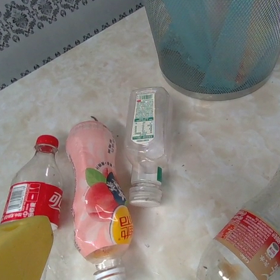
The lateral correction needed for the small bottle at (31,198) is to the left.
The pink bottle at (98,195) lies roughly 18.5 centimetres from the fingertips.
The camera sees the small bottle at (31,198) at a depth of 27.6 centimetres.
